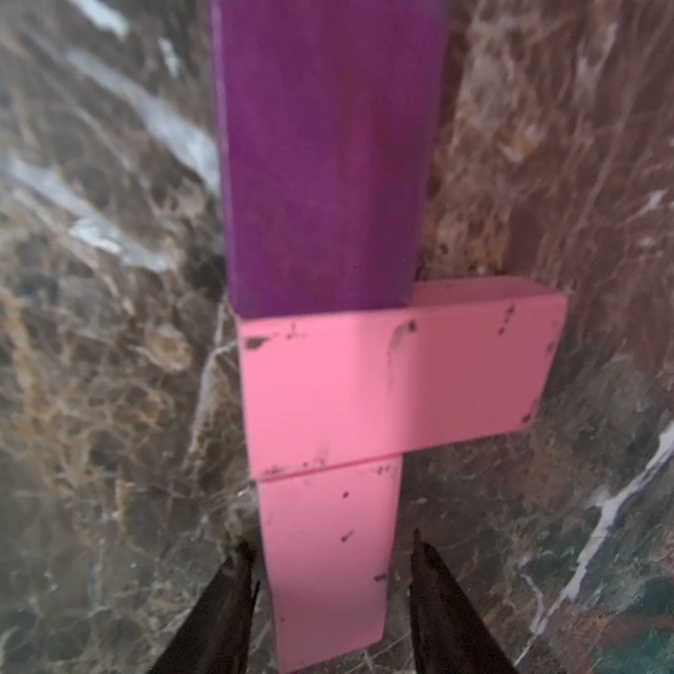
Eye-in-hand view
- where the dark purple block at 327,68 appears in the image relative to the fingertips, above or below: above
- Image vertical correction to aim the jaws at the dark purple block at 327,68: up
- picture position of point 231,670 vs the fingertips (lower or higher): lower
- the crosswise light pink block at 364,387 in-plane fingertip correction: 0.6 centimeters to the right and 5.2 centimeters up
